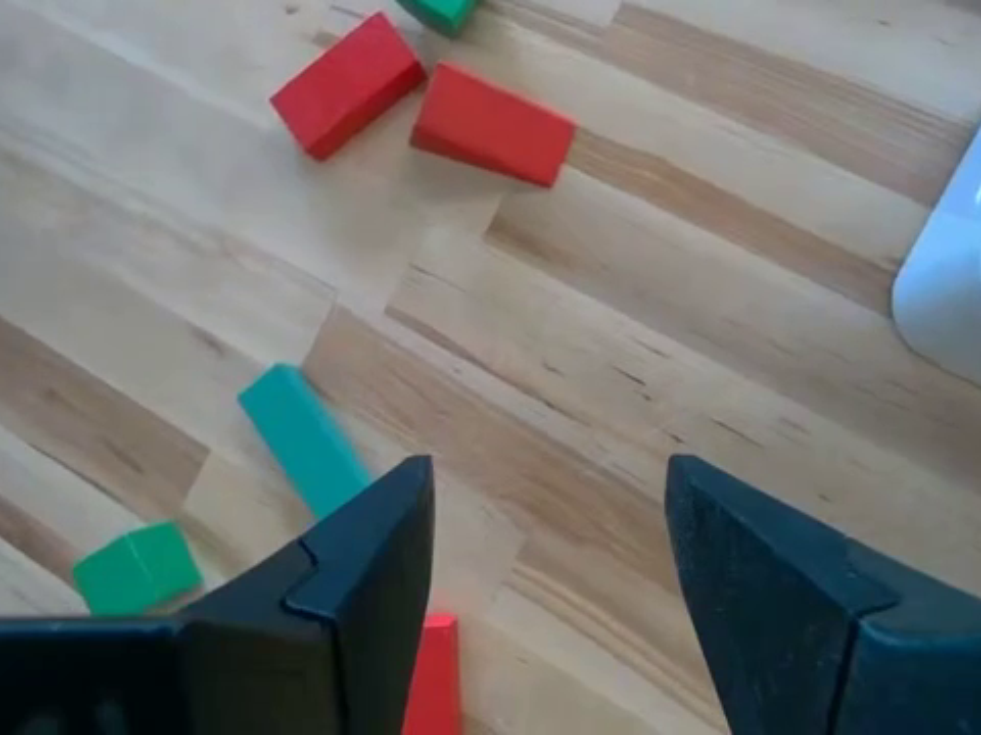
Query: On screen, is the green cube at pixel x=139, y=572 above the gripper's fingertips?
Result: No.
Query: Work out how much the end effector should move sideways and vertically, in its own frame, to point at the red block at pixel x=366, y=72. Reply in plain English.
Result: In the gripper's own frame, pointing the fingers straight at the red block at pixel x=366, y=72 calls for a shift of 0.065 metres to the left and 0.075 metres up.
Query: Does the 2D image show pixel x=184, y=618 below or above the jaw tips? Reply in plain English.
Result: In the 2D image, pixel x=184, y=618 is below the jaw tips.
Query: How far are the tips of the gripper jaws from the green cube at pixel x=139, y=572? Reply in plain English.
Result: The distance from the fingertips to the green cube at pixel x=139, y=572 is 0.225 metres.
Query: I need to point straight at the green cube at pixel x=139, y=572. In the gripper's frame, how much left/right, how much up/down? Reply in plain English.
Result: To line the gripper up with the green cube at pixel x=139, y=572 in its own frame, it should move 0.152 metres to the left and 0.113 metres down.
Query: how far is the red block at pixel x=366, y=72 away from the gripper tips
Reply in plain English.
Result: The gap from the gripper tips to the red block at pixel x=366, y=72 is around 0.230 metres.
